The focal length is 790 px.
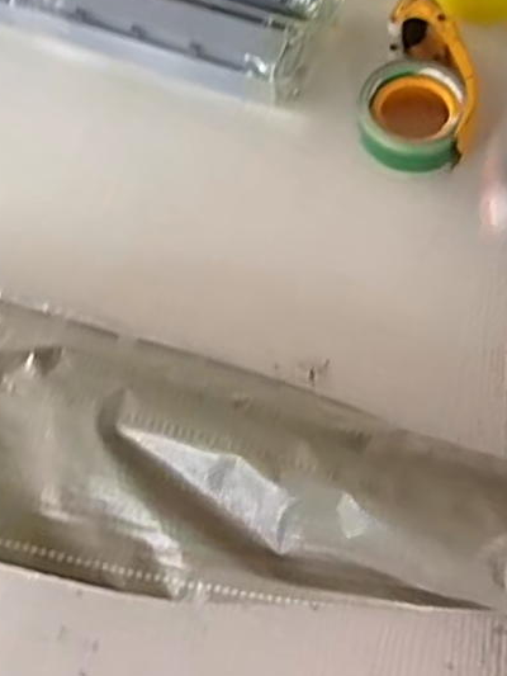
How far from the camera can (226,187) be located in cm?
68.4

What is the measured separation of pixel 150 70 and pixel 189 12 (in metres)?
0.066

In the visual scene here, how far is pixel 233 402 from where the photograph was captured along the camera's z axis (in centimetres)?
54.1

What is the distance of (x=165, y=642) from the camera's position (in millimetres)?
570

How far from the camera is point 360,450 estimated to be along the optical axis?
510 millimetres

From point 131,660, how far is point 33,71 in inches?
19.72

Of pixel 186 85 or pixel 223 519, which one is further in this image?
pixel 186 85

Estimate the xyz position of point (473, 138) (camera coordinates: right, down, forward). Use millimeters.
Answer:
(180, -163, 618)

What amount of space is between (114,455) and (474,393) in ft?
0.850

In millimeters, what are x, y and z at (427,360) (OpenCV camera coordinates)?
(134, 17, 601)

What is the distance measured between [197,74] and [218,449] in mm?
329

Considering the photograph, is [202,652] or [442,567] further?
[202,652]

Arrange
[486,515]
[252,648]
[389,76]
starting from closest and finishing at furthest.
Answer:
1. [486,515]
2. [252,648]
3. [389,76]

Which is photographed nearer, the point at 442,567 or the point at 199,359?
the point at 442,567

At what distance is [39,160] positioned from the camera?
0.734 m

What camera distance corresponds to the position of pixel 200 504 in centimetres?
53.7

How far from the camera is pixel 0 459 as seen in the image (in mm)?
565

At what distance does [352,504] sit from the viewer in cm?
50.3

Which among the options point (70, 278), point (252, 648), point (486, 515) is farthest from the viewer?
point (70, 278)

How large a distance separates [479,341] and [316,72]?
269mm

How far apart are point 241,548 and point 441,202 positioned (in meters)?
0.312

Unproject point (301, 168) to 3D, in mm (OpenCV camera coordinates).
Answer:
(40, -144, 658)

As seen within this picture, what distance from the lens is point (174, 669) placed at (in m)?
0.566
